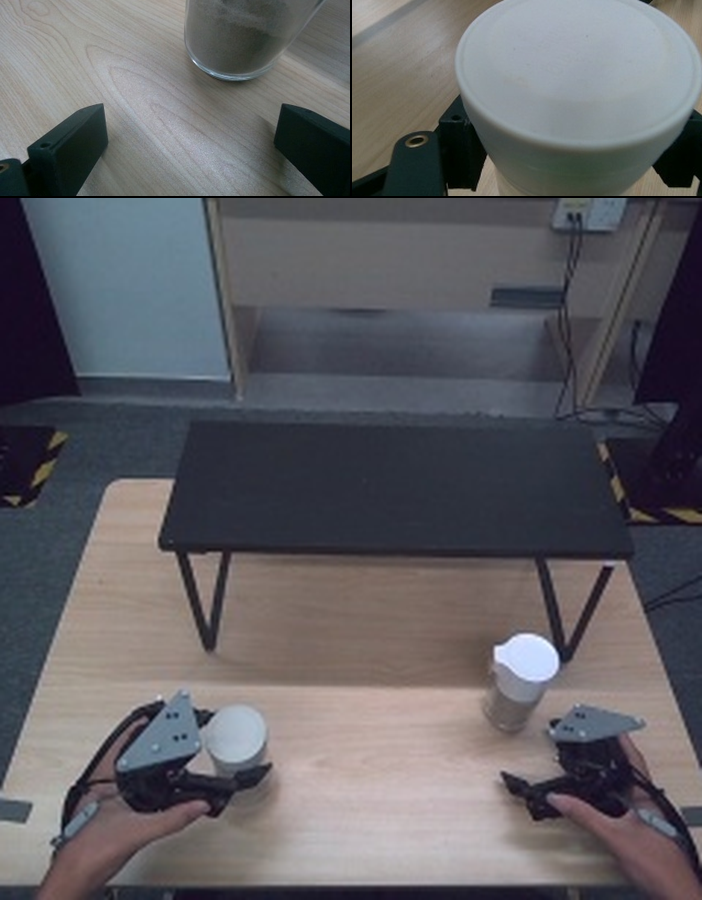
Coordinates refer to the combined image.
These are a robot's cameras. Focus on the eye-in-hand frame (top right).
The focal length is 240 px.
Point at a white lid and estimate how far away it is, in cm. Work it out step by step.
Location: (578, 67)
Endpoints: (455, 67), (701, 67)
Size in the image = 701 - 455 = 246 px
True size ~ 6.5 cm
Distance = focal length * true size / size in the image = 240 * 6.5 / 246 = 6.3 cm
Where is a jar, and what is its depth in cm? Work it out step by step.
Location: (578, 96)
Endpoints: (462, 99), (697, 99)
Size in the image = 697 - 462 = 235 px
True size ~ 5.6 cm
Distance = focal length * true size / size in the image = 240 * 5.6 / 235 = 5.7 cm
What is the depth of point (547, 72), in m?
0.062
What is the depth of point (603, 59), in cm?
6.4
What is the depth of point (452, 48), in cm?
30.6
